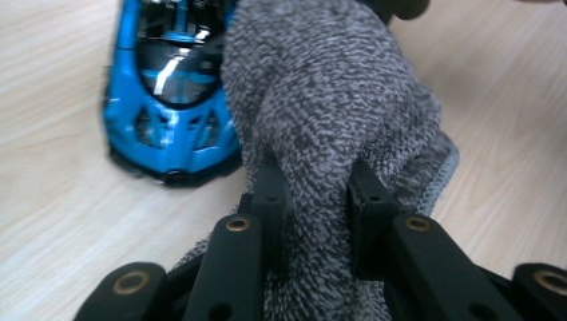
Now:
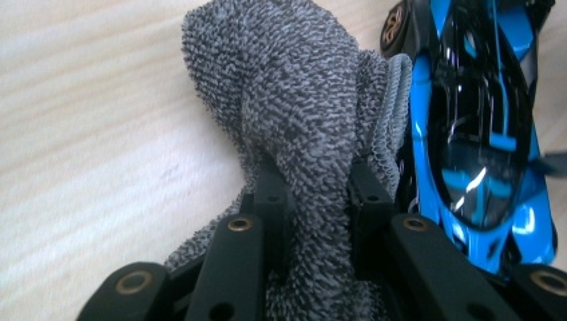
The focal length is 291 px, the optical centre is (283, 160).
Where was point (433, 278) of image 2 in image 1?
on the gripper
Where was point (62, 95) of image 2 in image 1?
out of view
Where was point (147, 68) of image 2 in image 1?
out of view
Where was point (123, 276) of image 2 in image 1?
on the gripper
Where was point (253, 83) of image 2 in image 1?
moved
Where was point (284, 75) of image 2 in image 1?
moved
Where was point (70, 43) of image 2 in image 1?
out of view
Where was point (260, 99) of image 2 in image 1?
moved
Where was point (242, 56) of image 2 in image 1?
moved
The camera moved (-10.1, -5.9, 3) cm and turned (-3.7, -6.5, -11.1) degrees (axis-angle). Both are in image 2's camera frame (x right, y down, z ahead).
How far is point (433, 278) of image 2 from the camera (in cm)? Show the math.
In image 1: it moves with the camera, so can't triangulate
Depth ≈ 5.1 cm
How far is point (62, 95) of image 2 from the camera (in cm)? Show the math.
In image 1: out of view, so can't triangulate
Depth ≈ 11.2 cm
